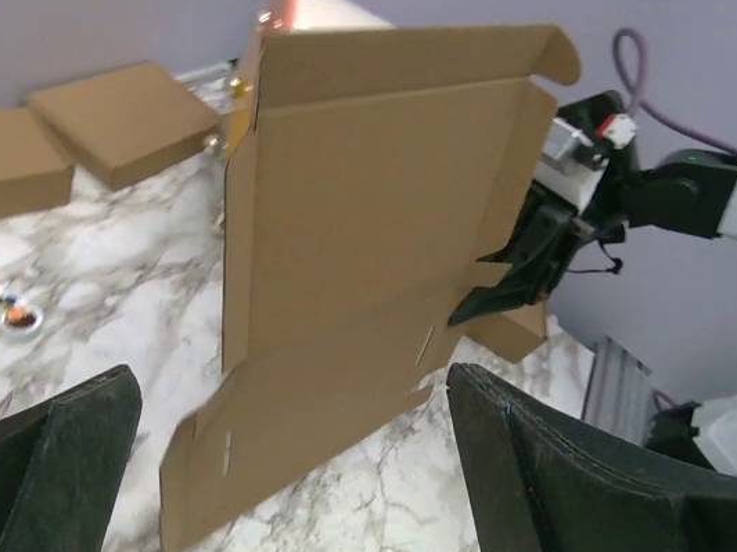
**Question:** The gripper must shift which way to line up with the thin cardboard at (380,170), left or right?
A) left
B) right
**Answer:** B) right

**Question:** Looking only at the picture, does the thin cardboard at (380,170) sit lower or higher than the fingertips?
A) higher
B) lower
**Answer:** A) higher

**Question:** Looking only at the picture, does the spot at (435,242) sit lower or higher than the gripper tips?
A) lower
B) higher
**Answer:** B) higher

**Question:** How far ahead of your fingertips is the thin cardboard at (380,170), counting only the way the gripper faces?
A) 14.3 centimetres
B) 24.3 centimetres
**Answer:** A) 14.3 centimetres

